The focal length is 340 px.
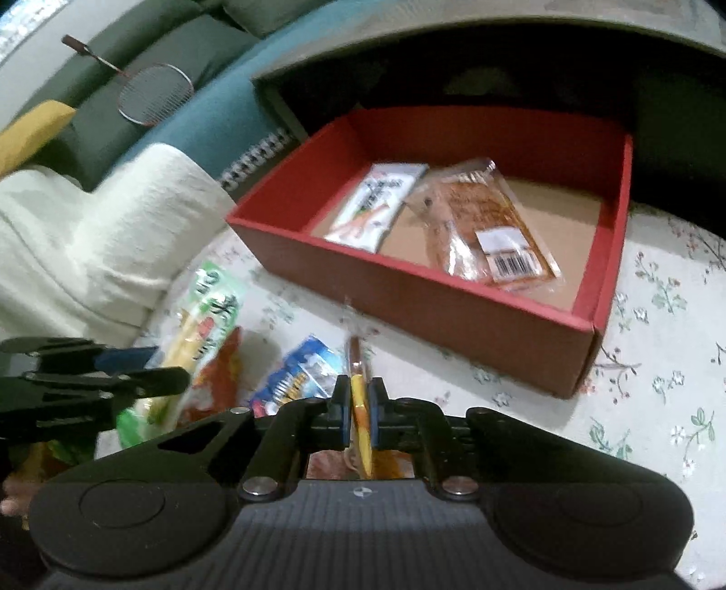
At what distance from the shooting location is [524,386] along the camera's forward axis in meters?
0.17

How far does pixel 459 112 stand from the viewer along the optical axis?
0.810 feet

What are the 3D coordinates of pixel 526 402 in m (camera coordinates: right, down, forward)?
(0.088, 0.051, 0.163)

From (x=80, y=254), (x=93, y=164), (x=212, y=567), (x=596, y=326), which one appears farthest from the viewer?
(x=93, y=164)

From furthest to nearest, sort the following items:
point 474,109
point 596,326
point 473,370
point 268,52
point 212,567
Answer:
point 268,52, point 474,109, point 473,370, point 596,326, point 212,567

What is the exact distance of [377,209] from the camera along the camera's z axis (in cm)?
28.5

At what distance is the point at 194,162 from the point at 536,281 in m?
0.38

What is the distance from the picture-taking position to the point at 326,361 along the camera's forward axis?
0.713 ft

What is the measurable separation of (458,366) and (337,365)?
2.99 inches

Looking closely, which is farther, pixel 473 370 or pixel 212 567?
pixel 473 370

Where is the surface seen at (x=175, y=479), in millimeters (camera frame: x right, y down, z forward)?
(-36, 33, 52)

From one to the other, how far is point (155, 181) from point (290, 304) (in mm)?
236

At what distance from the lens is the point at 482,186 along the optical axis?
0.23 meters

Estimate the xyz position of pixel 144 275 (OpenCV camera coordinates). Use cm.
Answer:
(-25.5, -3.7, 33.7)

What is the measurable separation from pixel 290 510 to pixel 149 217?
0.39 m

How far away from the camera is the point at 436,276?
142 mm

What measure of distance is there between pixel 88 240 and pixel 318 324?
311 mm

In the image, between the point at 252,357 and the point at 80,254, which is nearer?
the point at 252,357

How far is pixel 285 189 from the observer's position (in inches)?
12.00

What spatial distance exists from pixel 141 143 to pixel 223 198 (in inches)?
16.83

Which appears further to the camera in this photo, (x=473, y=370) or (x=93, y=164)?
(x=93, y=164)

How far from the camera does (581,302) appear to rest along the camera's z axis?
17.6cm

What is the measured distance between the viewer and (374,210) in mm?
287
